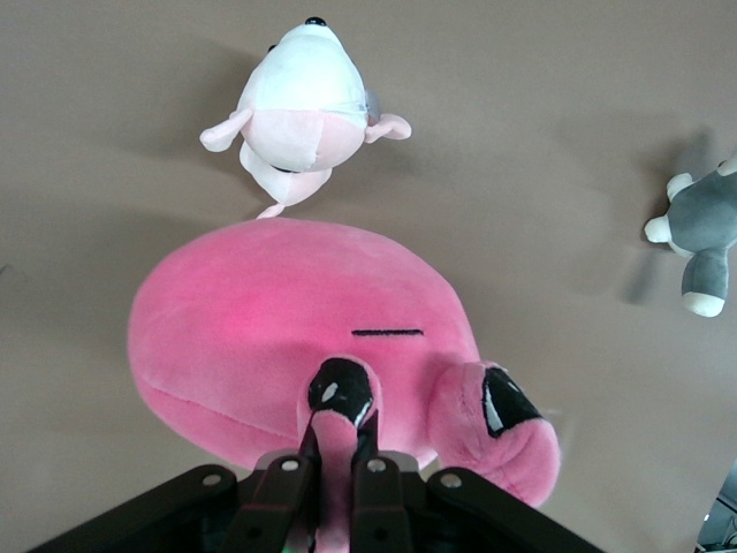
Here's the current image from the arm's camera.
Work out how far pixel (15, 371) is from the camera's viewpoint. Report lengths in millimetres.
Somewhere near 456 mm.

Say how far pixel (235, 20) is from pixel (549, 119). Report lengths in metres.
Estimated: 0.394 m.

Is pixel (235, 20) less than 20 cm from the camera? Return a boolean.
False

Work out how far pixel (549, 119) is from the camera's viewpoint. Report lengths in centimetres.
I'd say 57.6 cm.

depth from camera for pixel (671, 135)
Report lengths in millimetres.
The camera is 650 mm from pixel (671, 135).

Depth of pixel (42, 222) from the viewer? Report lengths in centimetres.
About 42.7 cm.

